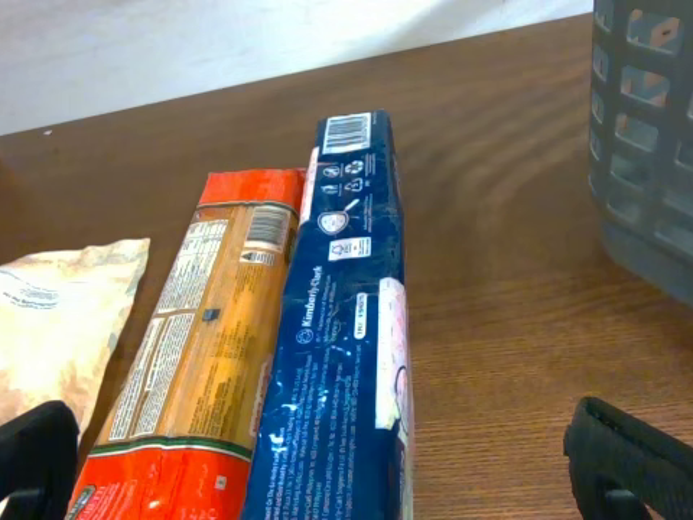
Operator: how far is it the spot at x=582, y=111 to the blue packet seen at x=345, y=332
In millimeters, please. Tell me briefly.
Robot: Approximately 332 millimetres.
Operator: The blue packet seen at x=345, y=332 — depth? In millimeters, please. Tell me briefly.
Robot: Roughly 199 millimetres from the viewpoint.
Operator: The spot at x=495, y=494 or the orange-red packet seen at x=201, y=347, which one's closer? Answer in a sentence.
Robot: The spot at x=495, y=494 is the nearer one.
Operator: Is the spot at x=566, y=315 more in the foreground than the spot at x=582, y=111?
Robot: yes
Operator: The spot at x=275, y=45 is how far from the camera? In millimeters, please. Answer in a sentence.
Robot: I'd estimate 569 millimetres.
